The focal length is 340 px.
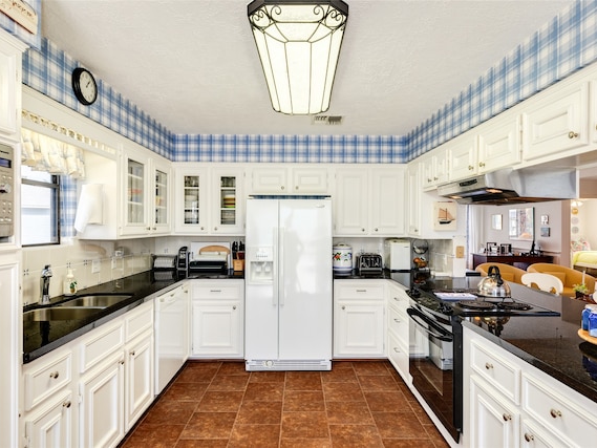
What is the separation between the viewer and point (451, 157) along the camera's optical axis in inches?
105

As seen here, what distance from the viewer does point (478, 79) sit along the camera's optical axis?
2.26 metres

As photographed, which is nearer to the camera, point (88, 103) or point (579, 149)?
point (579, 149)

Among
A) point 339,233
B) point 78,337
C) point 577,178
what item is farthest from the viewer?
point 339,233

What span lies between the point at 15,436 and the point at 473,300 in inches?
96.3

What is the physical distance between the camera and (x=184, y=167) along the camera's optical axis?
12.3ft

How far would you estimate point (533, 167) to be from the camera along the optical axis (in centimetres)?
185

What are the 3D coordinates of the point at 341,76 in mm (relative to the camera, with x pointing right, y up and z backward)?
(286, 983, -2271)

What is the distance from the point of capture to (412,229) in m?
3.54

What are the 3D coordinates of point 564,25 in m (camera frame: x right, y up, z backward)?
(1.22, 0.91, -1.56)

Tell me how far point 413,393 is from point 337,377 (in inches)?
27.6

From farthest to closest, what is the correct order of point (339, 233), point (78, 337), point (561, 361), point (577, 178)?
point (339, 233), point (577, 178), point (78, 337), point (561, 361)

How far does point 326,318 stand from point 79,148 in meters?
2.46

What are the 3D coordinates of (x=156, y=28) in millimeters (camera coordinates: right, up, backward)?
(-723, 996, -1753)

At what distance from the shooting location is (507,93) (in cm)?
197

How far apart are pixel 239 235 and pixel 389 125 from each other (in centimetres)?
192

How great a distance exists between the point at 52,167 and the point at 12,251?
1.16 m

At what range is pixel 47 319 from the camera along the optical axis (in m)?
2.12

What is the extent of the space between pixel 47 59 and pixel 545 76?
2574 millimetres

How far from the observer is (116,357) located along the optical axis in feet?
6.76

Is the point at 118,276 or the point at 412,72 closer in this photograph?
the point at 412,72

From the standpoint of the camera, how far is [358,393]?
9.41 feet

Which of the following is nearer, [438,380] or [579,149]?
[579,149]
